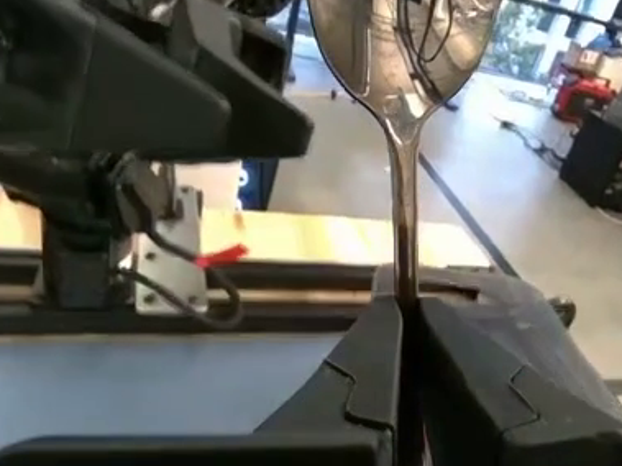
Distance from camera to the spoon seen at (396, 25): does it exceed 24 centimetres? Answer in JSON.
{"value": false}
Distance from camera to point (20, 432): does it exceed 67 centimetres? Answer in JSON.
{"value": false}
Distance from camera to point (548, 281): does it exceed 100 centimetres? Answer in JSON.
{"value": true}
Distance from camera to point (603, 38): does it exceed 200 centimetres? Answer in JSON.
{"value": true}
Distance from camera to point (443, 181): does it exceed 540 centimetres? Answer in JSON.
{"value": false}
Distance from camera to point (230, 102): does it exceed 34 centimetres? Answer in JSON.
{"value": false}
